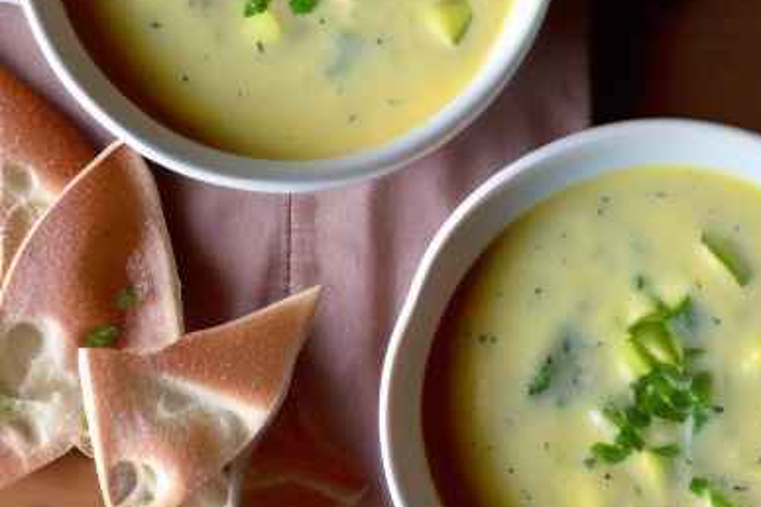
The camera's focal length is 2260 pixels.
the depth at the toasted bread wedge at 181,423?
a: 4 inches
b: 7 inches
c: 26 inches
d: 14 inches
c

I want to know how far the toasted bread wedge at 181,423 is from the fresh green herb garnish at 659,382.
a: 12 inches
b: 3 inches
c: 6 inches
c

